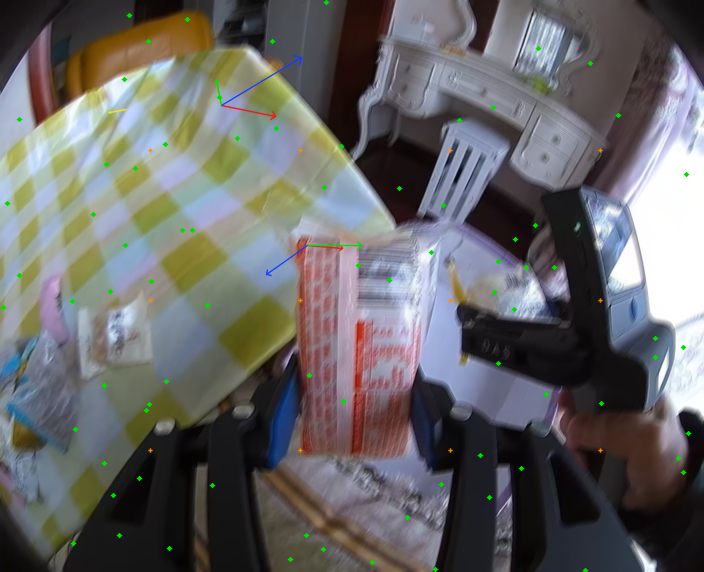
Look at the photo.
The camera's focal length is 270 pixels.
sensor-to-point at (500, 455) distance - 6.1 cm
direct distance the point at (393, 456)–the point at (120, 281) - 28.0 cm
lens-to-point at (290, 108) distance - 26.0 cm
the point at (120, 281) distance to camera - 19.7 cm
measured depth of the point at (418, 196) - 140.2 cm
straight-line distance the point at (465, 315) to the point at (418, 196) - 134.3 cm
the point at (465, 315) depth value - 20.9 cm
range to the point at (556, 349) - 10.1 cm
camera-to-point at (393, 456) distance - 10.9 cm
